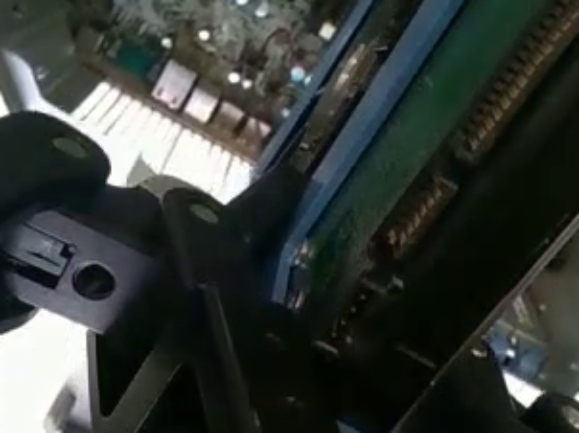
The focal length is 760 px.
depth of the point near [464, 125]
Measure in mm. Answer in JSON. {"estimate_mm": 97}
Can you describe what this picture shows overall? This is a close, tilted view of electronics, with a black gripper reaching in from the lower left. A green circuit board with rows of metallic contacts runs diagonally beside a blue strip, and another board crowded with components is at the top. Parts of the background are very bright, while the lower right is dark.
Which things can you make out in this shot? I can see a black gripper, a green circuit board with rows of metallic contacts, long blue strips, and another board covered in small components.
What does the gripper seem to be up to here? It seems to be handling or reaching toward a green circuit board, though the exact task isn't clear.
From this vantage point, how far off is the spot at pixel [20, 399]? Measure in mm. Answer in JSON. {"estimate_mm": 589}
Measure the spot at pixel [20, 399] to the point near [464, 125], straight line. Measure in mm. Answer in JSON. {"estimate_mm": 567}
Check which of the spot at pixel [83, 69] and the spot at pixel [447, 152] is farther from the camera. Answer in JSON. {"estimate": "spot at pixel [83, 69]"}
